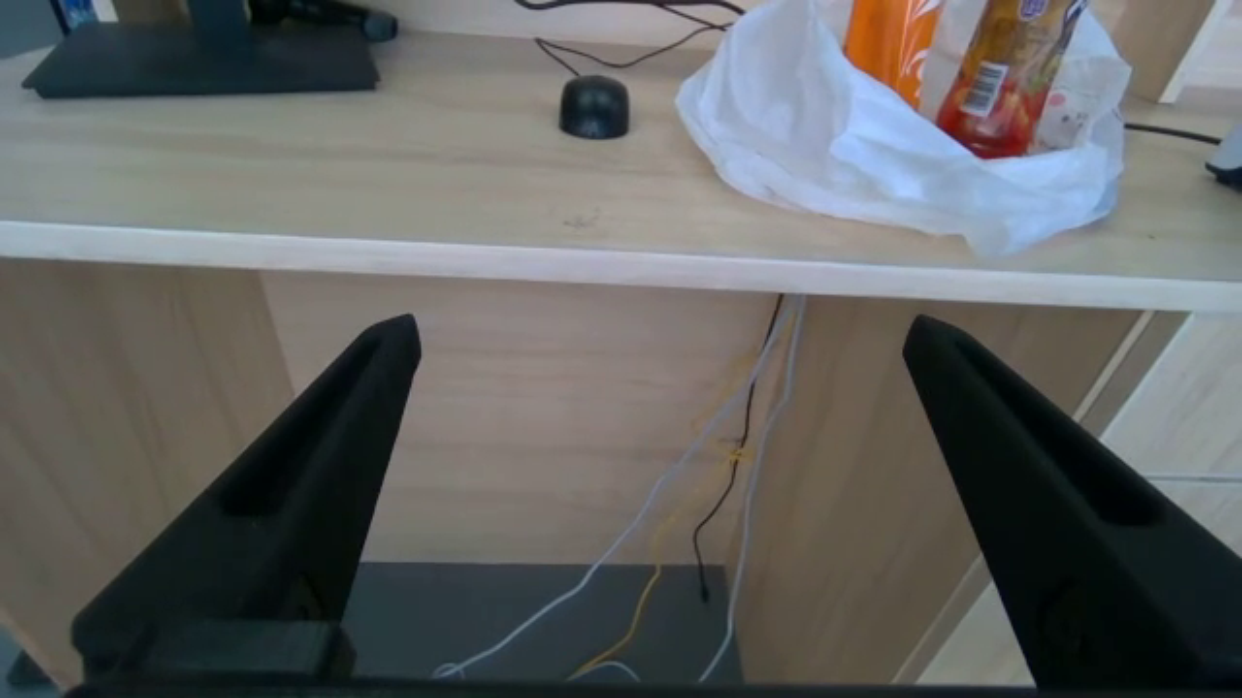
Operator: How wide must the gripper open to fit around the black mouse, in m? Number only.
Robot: 0.047
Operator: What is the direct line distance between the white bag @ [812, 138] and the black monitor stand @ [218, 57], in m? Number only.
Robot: 0.472
